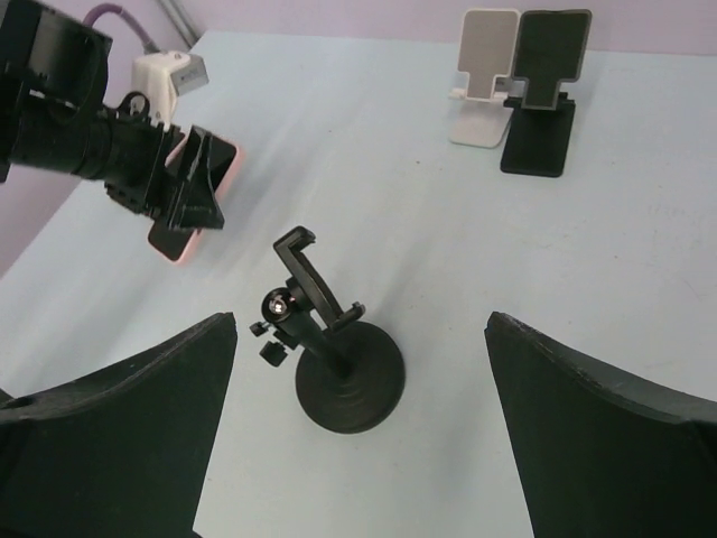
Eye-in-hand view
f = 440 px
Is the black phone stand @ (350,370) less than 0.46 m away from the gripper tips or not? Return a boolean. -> true
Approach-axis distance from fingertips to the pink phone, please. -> I'd say 0.255 m.
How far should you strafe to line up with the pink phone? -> Around 0.213 m left.
